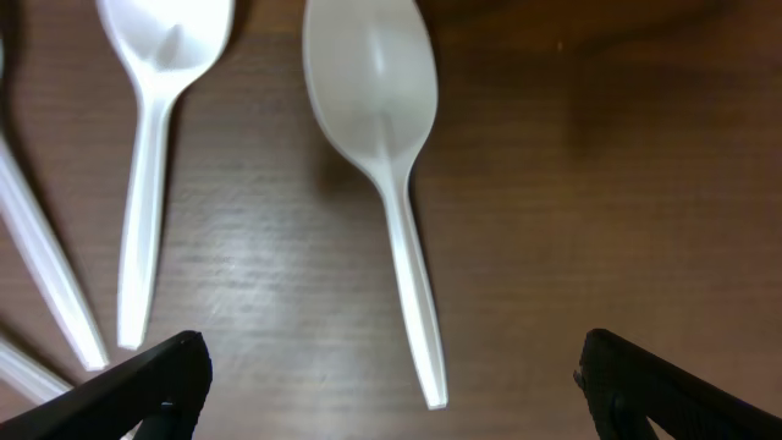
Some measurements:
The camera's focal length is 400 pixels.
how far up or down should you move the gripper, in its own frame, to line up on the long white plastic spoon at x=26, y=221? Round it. 0.01 m up.
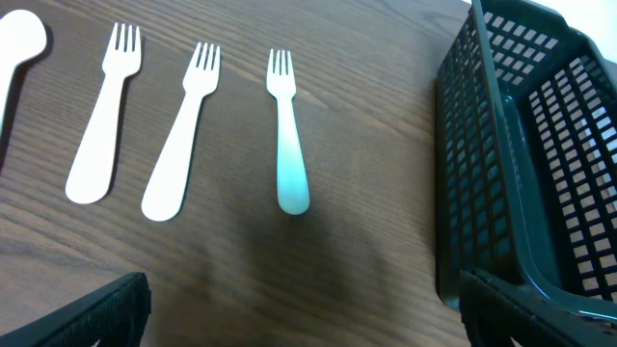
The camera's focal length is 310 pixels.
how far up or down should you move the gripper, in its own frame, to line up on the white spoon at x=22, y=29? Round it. 0.07 m up.
